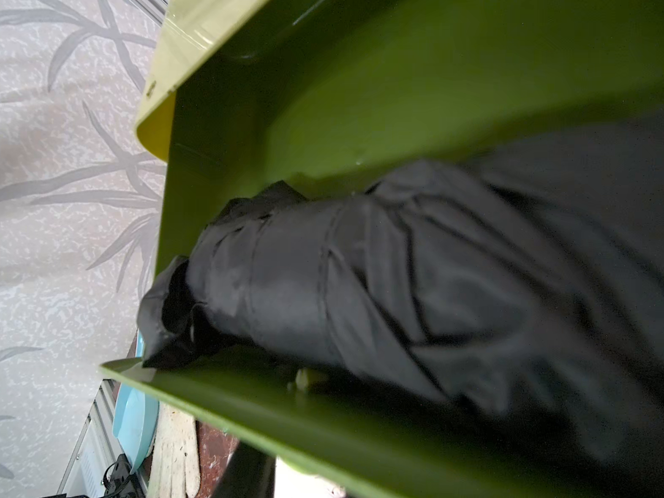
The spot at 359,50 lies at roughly 116 mm from the camera.
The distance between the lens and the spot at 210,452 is 342 mm.
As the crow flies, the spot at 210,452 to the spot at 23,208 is 519 mm.
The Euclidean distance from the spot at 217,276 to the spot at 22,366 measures 713 mm.
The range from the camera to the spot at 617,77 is 70 mm.
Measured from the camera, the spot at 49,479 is 545 mm away.
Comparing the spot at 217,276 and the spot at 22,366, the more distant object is the spot at 22,366.
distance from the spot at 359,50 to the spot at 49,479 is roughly 910 mm
